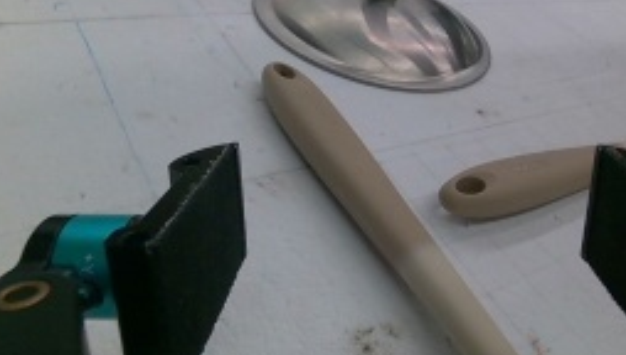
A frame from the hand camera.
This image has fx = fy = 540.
Guess how far pixel (x=166, y=321) is from the lens. Use cm.
Answer: 7.3 centimeters or so.
Can you tell how far the perforated skimmer at (x=385, y=218) is from the camera, in cm?
Answer: It's about 18.1 centimeters away.
I'm wondering how far pixel (x=427, y=146) is from the perforated skimmer at (x=385, y=218). Use cm.
Answer: My estimate is 7.3 centimeters.
how much further is pixel (x=427, y=146) than pixel (x=33, y=183) from the cam
Use cm.
Answer: About 5.7 centimeters.
Pixel (x=225, y=161) and pixel (x=45, y=35): which one is nearer to the camera?
Answer: That's pixel (x=225, y=161).
